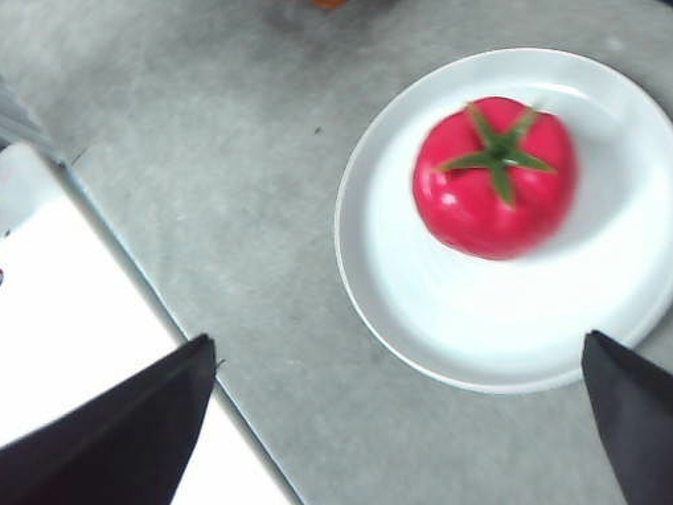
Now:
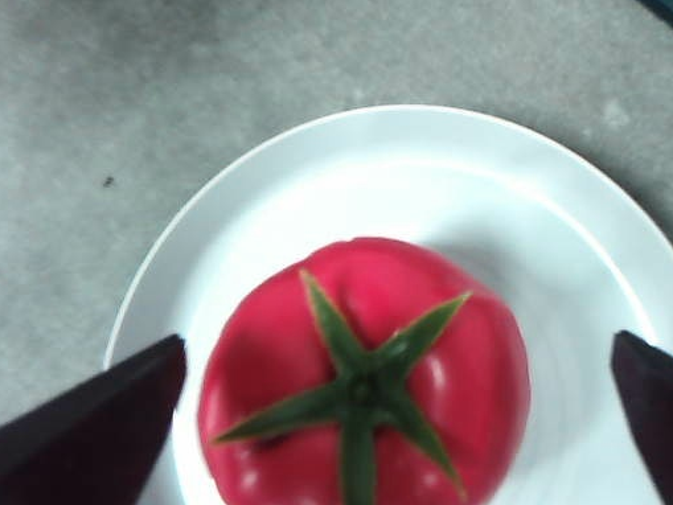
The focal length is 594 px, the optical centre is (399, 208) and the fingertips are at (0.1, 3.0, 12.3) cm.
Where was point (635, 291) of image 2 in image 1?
[635, 132]
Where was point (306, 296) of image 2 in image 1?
[467, 114]
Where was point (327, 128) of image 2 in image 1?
[450, 70]
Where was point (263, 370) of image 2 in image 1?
[449, 147]
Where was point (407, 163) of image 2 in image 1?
[497, 85]
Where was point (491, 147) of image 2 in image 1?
[544, 67]
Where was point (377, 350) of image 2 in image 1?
[499, 131]
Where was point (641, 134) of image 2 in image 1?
[629, 52]
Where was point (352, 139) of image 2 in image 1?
[465, 75]
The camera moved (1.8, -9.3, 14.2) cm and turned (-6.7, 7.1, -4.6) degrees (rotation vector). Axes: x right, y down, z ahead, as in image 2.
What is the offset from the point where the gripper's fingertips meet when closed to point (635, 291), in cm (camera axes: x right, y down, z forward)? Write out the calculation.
Match in image 1: (635, 132)
Lens distortion: small
Corrected for the turn = (635, 132) rotated by (6.7, -7.1, 4.6) degrees = (565, 81)
Parallax in y = 81 - 291 = -210 px
Pixels from centre = 81 - 208 = -127 px
Depth = (focal length * move down - pixels from centre * move ahead) / parallax = (594 * (-9.3) - (-127) * 14.2) / (-210) = (-5524.2 - (-1803.4)) / (-210) = -3720.8 / (-210) = 17.7 cm
Right of the camera = (x - centre x) * depth / focal length = (635 - 399) * 17.7 / 594 = 7.0 cm
Down from the camera = (y - centre y) * depth / focal length = (291 - 208) * 17.7 / 594 = 2.5 cm
From the fingertips = (right, down, depth) - fingertips = (7.0, 2.5, 17.7) - (0.1, 3.0, 12.3) = (6.9, -0.5, 5.4) cm
Between the fingers? no
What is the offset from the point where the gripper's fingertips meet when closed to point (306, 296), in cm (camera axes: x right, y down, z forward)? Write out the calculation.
Match in image 1: (467, 114)
Lens distortion: small
Corrected for the turn = (467, 114) rotated by (6.7, -7.1, 4.6) degrees = (404, 45)
Parallax in y = 45 - 296 = -251 px
Pixels from centre = 45 - 208 = -163 px
Depth = (focal length * move down - pixels from centre * move ahead) / parallax = (594 * (-9.3) - (-163) * 14.2) / (-251) = (-5524.2 - (-2314.6)) / (-251) = -3209.6 / (-251) = 12.8 cm
Right of the camera = (x - centre x) * depth / focal length = (306 - 399) * 12.8 / 594 = -2.0 cm
Down from the camera = (y - centre y) * depth / focal length = (296 - 208) * 12.8 / 594 = 1.9 cm
From the fingertips = (right, down, depth) - fingertips = (-2.0, 1.9, 12.8) - (0.1, 3.0, 12.3) = (-2.1, -1.1, 0.5) cm
Between the fingers? maybe
